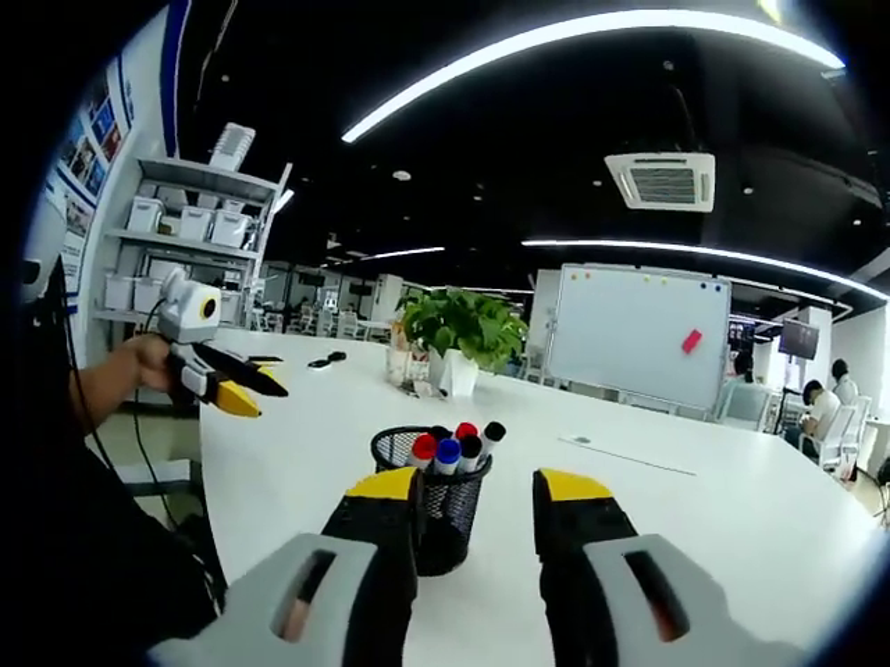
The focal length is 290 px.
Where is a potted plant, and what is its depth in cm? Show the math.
Pixel: (467, 330)
Opposite edges: (430, 293), (491, 369)
Size in pixels = √((491 - 430)² + (369 - 293)²) = 97 px
Real size ≈ 26.8 cm
Distance = focal length × real size / size in pixels = 290 × 26.8 / 97 = 80.1 cm
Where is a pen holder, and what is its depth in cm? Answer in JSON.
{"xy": [449, 496], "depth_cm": 16.5}
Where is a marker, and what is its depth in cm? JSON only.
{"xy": [447, 462], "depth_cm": 15.8}
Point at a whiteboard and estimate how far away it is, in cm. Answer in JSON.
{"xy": [626, 320], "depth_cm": 124.6}
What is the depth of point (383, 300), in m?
5.494
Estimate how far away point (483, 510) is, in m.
0.275
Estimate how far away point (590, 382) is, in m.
1.339
